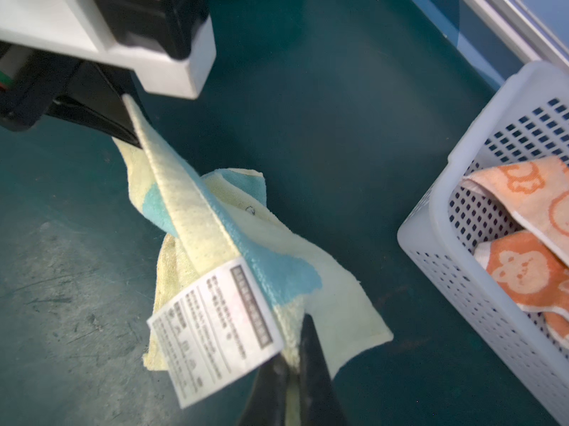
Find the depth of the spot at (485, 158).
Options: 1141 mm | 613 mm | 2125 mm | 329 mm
329 mm
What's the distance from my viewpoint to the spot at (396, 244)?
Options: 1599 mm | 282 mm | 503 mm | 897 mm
282 mm
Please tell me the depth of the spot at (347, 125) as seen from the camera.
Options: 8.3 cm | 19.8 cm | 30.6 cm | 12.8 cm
30.6 cm
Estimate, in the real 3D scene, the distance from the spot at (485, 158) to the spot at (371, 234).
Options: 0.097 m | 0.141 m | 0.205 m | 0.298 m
0.205 m
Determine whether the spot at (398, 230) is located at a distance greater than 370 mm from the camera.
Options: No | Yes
No
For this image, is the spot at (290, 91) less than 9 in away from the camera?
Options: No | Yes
No
